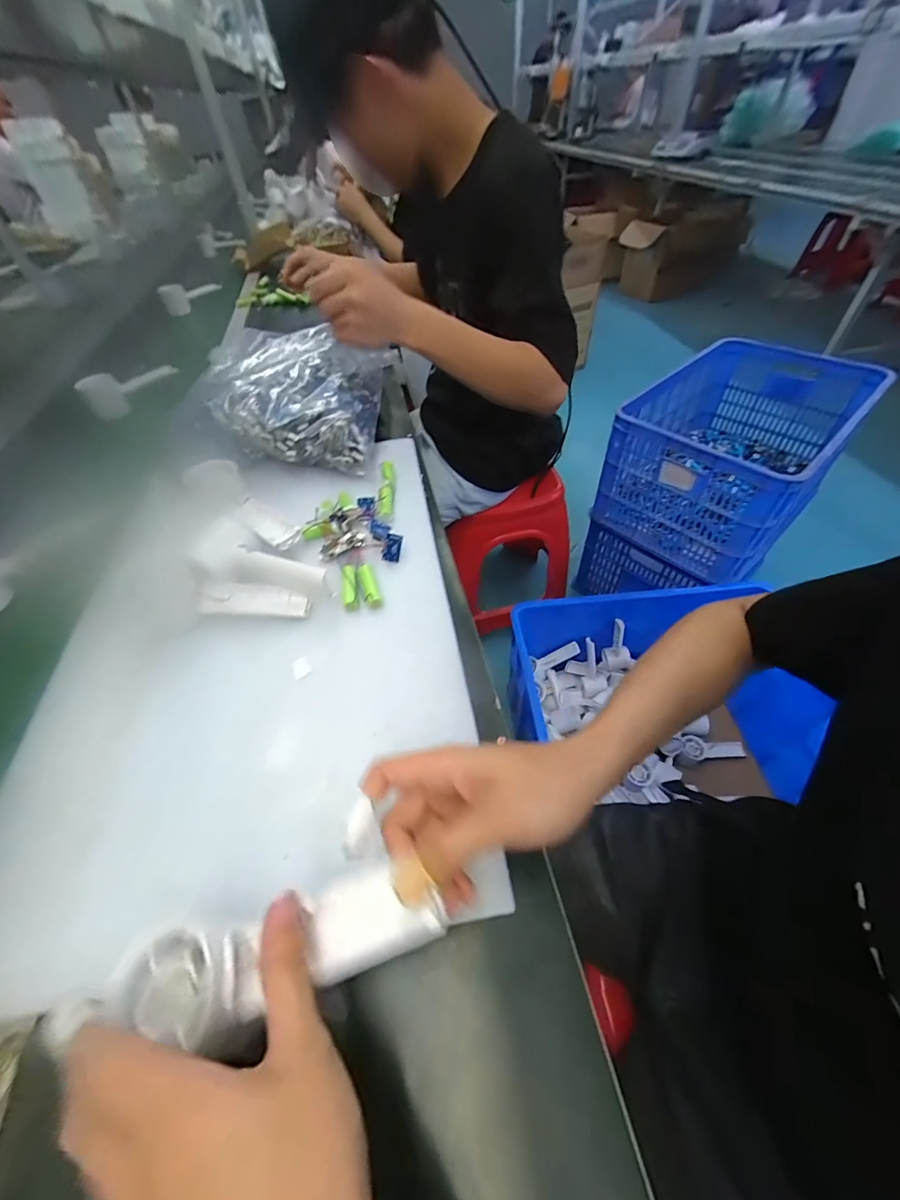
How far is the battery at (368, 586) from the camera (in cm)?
41.3
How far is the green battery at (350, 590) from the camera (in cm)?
41.1
